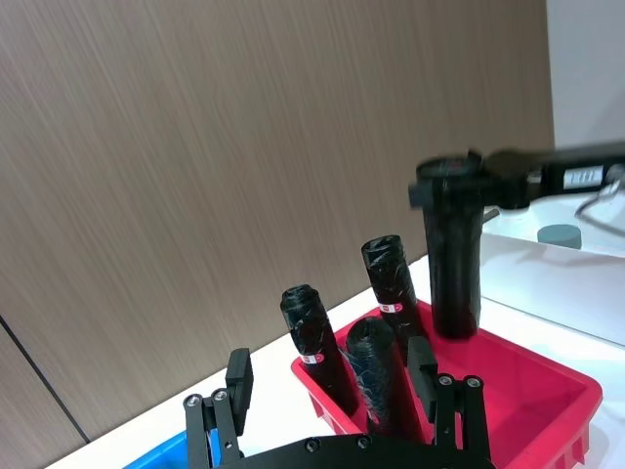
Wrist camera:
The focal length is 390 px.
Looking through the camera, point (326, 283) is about 64.3 centimeters away.
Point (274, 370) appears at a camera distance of 55.3 centimeters.
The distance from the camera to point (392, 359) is 28.6 centimeters.
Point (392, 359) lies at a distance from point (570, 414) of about 14.1 centimeters.
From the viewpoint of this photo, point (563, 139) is 80.4 centimeters away.
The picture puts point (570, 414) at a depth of 28.6 centimeters.
